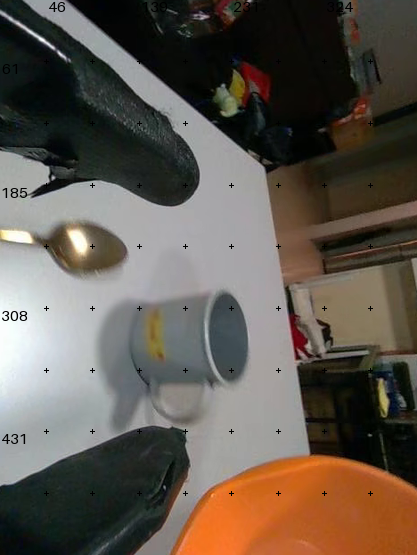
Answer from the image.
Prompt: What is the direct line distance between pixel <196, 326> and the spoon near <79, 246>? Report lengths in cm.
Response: 10.1

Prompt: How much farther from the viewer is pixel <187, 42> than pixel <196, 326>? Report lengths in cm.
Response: 85.2

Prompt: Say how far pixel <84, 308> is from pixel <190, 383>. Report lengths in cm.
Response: 10.2

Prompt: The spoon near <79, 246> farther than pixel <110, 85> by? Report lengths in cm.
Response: 18.9

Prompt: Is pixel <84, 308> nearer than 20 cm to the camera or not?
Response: Nope.

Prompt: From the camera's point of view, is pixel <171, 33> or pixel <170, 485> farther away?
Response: pixel <171, 33>

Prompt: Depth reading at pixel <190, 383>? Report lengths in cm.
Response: 29.3

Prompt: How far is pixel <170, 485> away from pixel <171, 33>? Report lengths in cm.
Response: 121.7

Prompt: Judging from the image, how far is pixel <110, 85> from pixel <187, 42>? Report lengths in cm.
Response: 126.8

